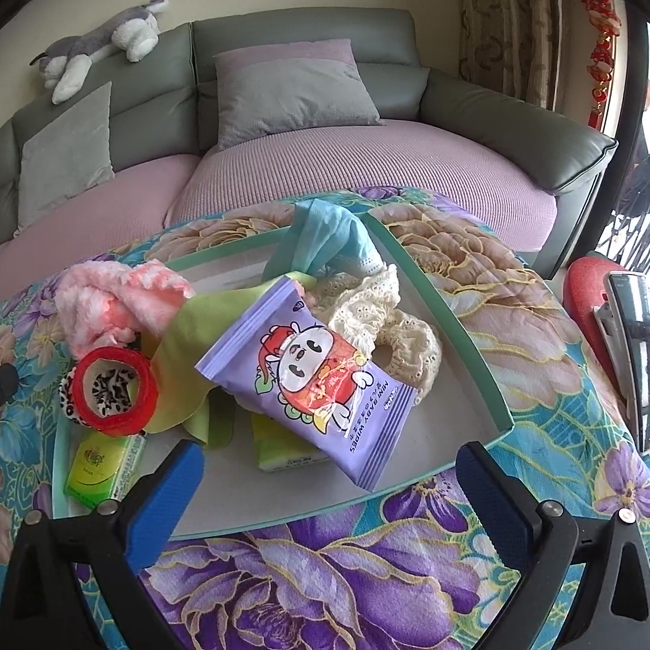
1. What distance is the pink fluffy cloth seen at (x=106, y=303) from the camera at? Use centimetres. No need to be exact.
16 centimetres
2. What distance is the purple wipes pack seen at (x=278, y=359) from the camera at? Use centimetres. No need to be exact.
13 centimetres
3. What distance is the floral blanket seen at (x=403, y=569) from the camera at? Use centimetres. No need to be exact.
13 centimetres
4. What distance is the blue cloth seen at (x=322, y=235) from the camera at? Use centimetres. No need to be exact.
19 centimetres
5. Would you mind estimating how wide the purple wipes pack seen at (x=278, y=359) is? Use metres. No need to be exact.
0.05 metres
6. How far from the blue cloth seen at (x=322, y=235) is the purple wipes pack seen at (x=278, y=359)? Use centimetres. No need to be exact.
10 centimetres
